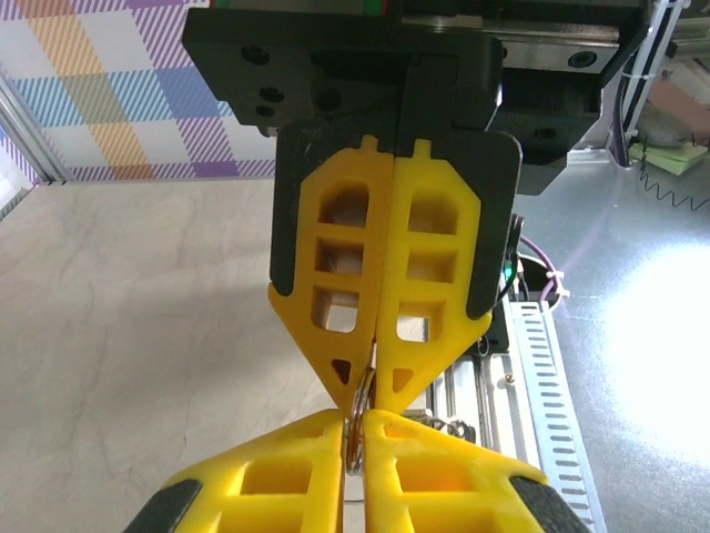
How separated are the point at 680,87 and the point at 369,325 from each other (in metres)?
1.004

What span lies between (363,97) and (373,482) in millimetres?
77

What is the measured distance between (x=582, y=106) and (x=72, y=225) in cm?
78.4

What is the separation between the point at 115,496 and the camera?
1.302 feet

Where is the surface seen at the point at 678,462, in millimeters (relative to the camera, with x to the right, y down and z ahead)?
(283, 167, 370)

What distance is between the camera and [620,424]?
397 mm

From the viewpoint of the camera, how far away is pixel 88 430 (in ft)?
1.465

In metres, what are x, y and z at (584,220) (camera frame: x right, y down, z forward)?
(0.318, -0.064, 0.585)

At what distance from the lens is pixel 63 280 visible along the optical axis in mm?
613

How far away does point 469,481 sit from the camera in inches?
2.58

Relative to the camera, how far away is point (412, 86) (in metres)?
0.090

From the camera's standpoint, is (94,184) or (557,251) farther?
(94,184)

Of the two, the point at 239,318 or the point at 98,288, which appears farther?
the point at 98,288

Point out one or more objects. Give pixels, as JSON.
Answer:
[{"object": "thin split ring", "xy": [355, 431]}]

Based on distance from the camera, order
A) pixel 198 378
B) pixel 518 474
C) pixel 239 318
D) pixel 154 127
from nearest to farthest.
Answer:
pixel 518 474, pixel 198 378, pixel 239 318, pixel 154 127

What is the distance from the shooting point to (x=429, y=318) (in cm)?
10.3

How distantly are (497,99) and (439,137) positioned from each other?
0.014 metres

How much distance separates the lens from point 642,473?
0.367 metres
